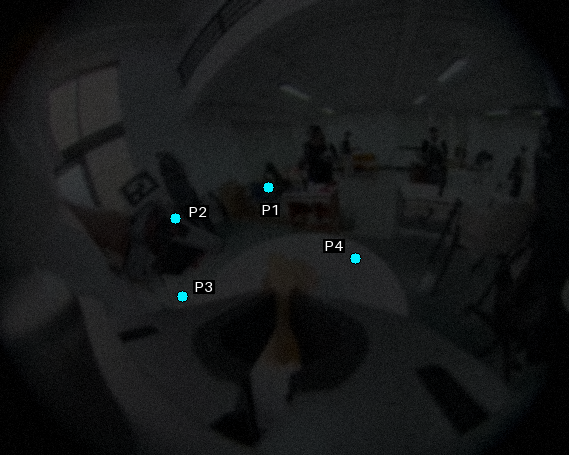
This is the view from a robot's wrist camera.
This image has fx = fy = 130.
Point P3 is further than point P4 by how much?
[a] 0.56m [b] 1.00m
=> [b]
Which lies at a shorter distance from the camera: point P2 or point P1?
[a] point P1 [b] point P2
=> [b]
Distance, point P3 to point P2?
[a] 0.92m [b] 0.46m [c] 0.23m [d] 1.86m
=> [d]
